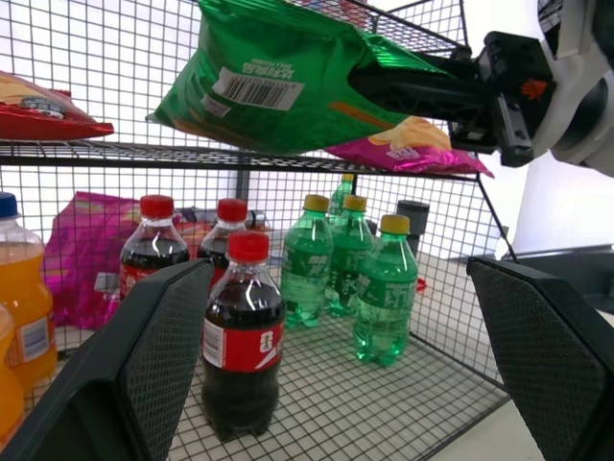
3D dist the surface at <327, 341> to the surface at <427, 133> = 9.9 in
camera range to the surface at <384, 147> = 13.0 in
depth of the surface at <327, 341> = 17.2 in
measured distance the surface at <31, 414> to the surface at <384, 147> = 12.4 in
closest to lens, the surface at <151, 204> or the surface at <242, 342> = the surface at <242, 342>
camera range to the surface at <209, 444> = 11.0 in
